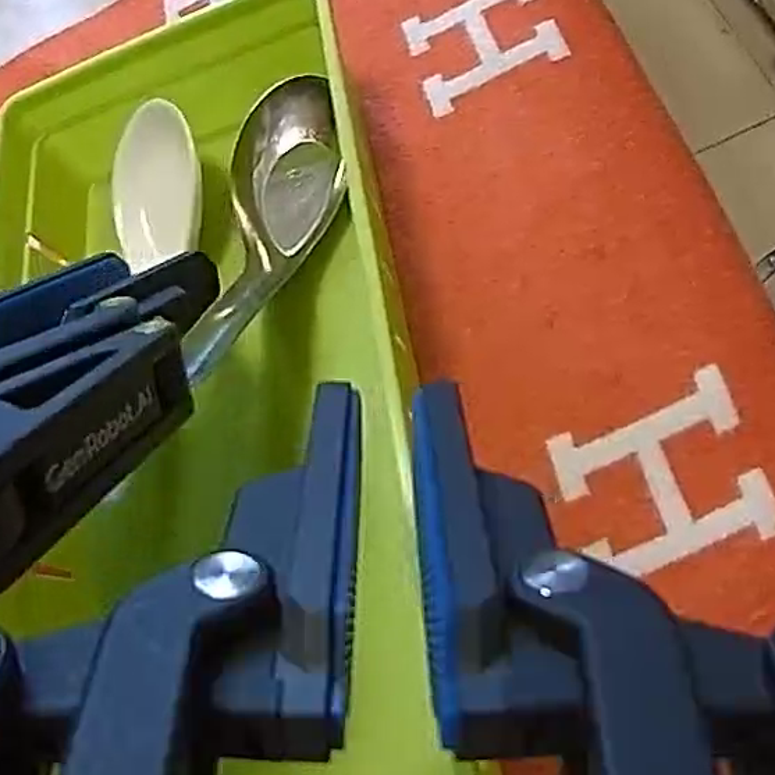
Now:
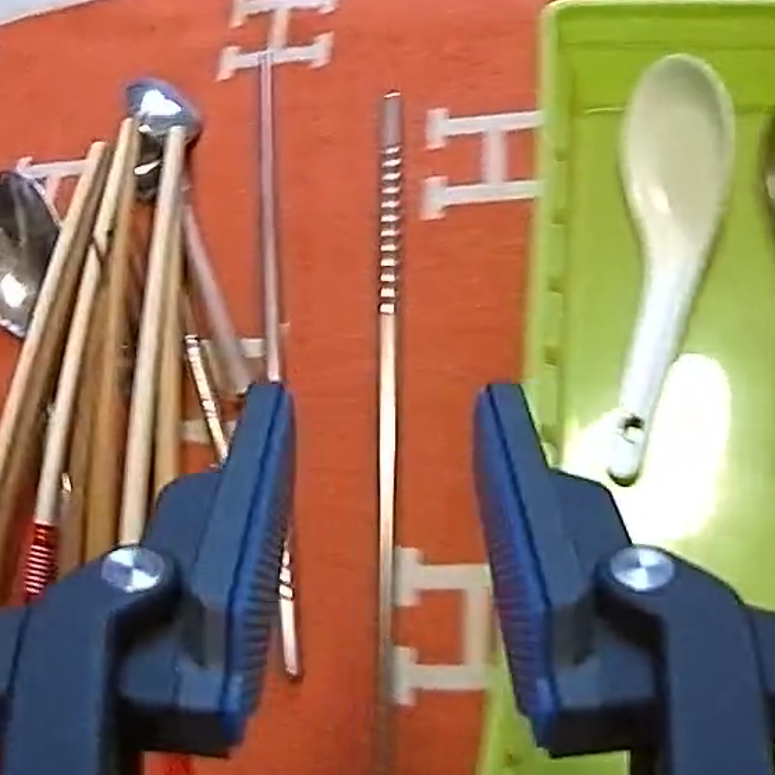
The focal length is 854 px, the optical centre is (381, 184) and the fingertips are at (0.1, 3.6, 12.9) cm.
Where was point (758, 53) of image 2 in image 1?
[217, 70]
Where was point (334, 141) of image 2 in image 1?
out of view
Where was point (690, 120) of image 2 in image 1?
[166, 161]
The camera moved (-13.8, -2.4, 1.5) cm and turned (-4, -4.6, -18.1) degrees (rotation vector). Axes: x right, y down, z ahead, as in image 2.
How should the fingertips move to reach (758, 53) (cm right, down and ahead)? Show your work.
Match in image 1: (217, 70)
Lens distortion: too large to triangulate
Depth by eye ≈ 24.6 cm
Right of the camera ≈ 11.8 cm
Down from the camera ≈ -4.1 cm
Offset = (right, down, depth) − fingertips = (11.8, -4.1, 24.6) − (0.1, 3.6, 12.9) = (11.7, -7.7, 11.7) cm
Is that point where the fingertips would close? no
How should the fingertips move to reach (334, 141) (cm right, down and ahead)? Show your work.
Match in image 1: out of view, so can't triangulate
Depth by eye ≈ 30.2 cm
Right of the camera = (x − centre x) × depth ÷ focal length = (334 − 381) × 30.2 ÷ 854 = -1.7 cm
Down from the camera = (y − centre y) × depth ÷ focal length = (141 − 184) × 30.2 ÷ 854 = -1.5 cm
Offset = (right, down, depth) − fingertips = (-1.7, -1.5, 30.2) − (0.1, 3.6, 12.9) = (-1.8, -5.1, 17.3) cm
Is that point where the fingertips would close? no
